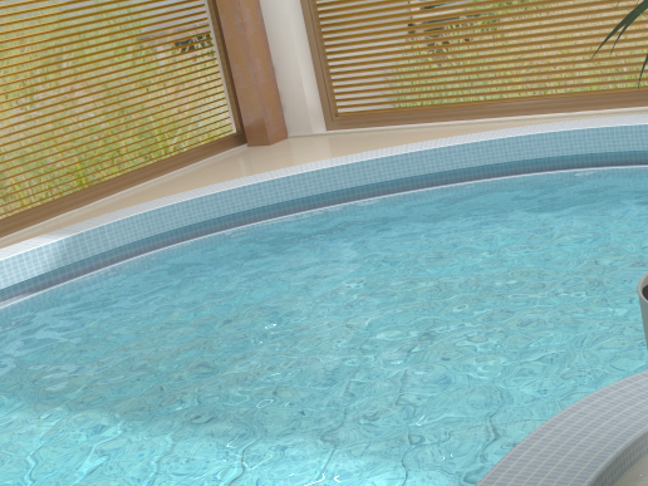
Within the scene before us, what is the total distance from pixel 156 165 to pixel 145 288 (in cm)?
302

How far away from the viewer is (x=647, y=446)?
356cm

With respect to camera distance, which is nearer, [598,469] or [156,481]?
[598,469]

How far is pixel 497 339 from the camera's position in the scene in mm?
5524

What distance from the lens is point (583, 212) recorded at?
24.4 feet

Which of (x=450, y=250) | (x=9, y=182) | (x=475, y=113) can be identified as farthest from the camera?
(x=9, y=182)

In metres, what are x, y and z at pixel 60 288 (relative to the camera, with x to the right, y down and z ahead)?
(-1.93, 0.33, 8.34)

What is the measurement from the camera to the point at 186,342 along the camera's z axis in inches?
256

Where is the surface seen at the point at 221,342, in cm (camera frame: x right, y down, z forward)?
(-58, 56, 638)

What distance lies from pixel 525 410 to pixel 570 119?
203 inches

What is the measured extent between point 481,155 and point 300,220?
5.06 ft

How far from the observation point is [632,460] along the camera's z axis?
351 centimetres

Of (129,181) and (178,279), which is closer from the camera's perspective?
(178,279)

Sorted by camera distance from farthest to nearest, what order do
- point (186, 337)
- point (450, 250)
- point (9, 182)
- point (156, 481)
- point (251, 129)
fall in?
point (9, 182), point (251, 129), point (450, 250), point (186, 337), point (156, 481)

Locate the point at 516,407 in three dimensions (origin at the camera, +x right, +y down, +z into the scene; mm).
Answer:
(823, 702, 4718)

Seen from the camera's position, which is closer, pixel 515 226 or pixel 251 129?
pixel 515 226

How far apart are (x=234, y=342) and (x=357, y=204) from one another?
2978 mm

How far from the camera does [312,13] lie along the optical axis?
36.2 ft

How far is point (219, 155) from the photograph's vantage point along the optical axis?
11.1 m

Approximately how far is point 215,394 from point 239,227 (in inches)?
141

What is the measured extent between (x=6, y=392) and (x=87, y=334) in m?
0.85

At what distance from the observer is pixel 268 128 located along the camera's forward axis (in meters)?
11.2

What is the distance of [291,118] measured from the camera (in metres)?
11.3
